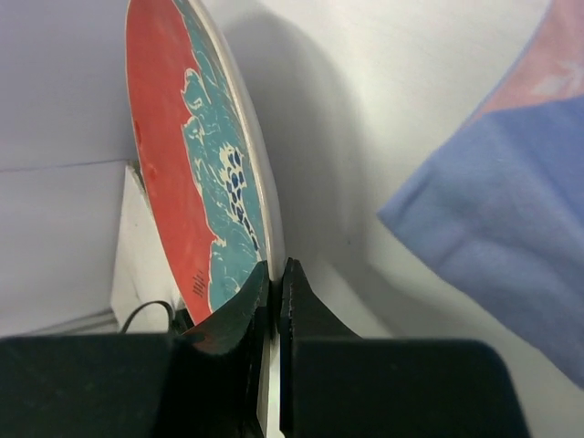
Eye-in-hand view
Looking at this photo, is the spot at pixel 384,157 or the spot at pixel 183,261 farther from where the picture was taken? Answer in JSON. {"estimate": "spot at pixel 183,261"}
Under 18 cm from the camera, the spot at pixel 259,333? Answer in JSON. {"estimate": true}
Is the spot at pixel 109,305 nearer to the camera than the spot at pixel 245,182, or the other way round? Answer in JSON. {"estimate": "spot at pixel 245,182"}
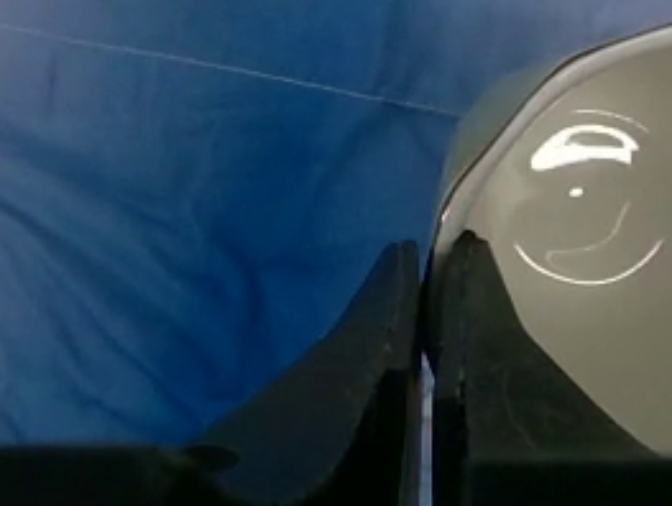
Looking at this photo, is the spot at pixel 310,54 or the spot at pixel 655,136 farther from where the picture was taken? Answer in JSON. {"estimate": "spot at pixel 310,54"}
Under 20 cm from the camera, the spot at pixel 461,371? Answer in JSON. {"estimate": true}
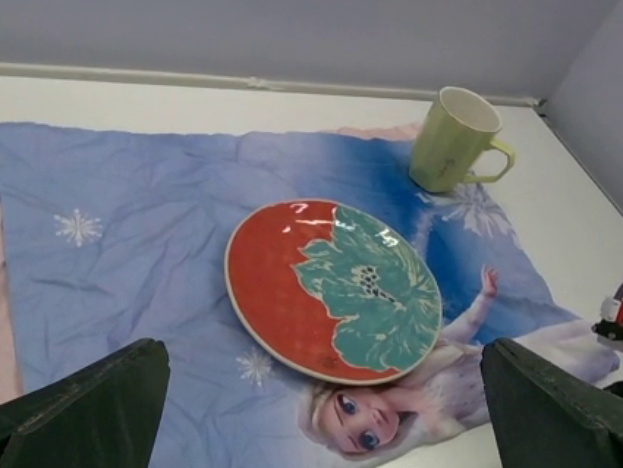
Looking at this photo, is the spot at pixel 191,276 or the spot at pixel 16,361 farther from where the picture was taken? Answer in JSON. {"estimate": "spot at pixel 191,276"}
Under 100 cm from the camera, the spot at pixel 310,266? Answer in JSON. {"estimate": true}
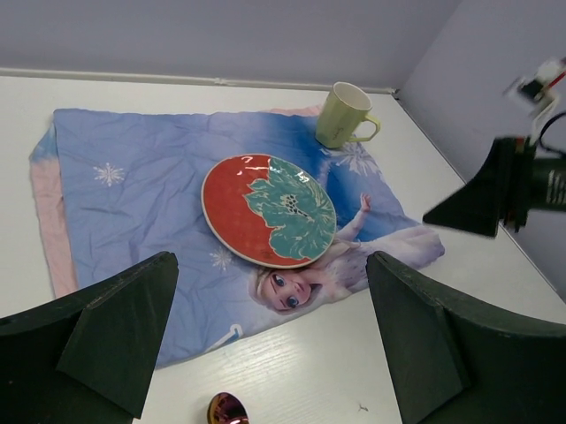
Looking at this photo, is the spot at pixel 60,197 or the spot at pixel 390,120 farther from where the picture was taken? Answer in JSON. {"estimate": "spot at pixel 390,120"}
Under 30 cm from the camera, the spot at pixel 292,275? Answer in JSON. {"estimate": false}
